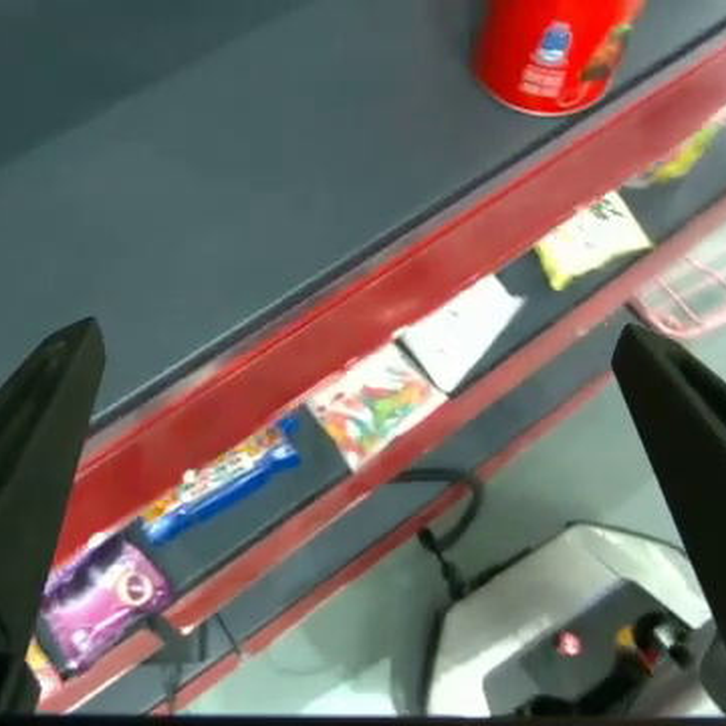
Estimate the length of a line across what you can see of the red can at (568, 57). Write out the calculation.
Real size ≈ 6.2 cm
Edge pixels: (476, 57), (620, 57)
Size in the image = 620 - 476 = 144 px
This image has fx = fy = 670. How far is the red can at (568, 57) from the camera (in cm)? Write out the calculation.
Depth = focal length × real size / size in the image = 670 × 6.2 / 144 = 28.8 cm
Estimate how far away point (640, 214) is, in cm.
78.1
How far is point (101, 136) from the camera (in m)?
0.316
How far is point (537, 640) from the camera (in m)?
0.893
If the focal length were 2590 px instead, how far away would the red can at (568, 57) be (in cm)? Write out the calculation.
Depth = focal length × real size / size in the image = 2590 × 6.2 / 144 = 111.5 cm
